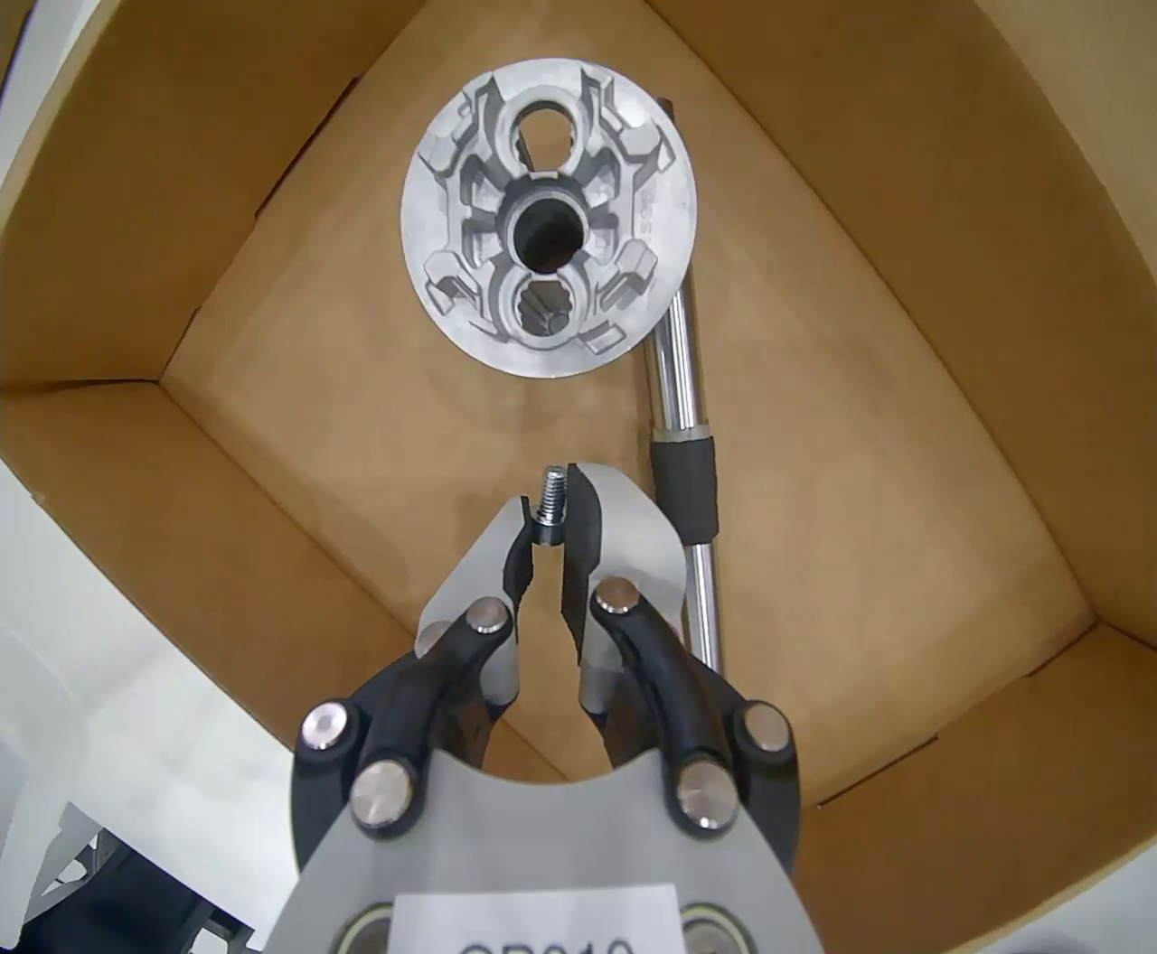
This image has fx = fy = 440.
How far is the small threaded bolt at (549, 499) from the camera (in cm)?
12.1
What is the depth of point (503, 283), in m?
0.09
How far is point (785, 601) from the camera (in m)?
0.15
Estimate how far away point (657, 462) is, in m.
0.14
